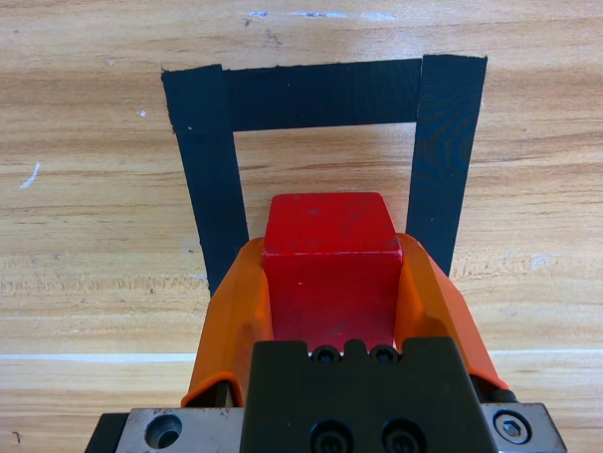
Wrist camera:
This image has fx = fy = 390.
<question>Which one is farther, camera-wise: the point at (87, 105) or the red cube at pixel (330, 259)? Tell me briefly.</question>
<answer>The point at (87, 105).</answer>
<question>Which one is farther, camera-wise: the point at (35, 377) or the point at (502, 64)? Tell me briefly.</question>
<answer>The point at (35, 377).</answer>
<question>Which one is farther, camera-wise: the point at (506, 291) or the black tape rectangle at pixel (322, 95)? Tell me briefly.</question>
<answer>The point at (506, 291).</answer>
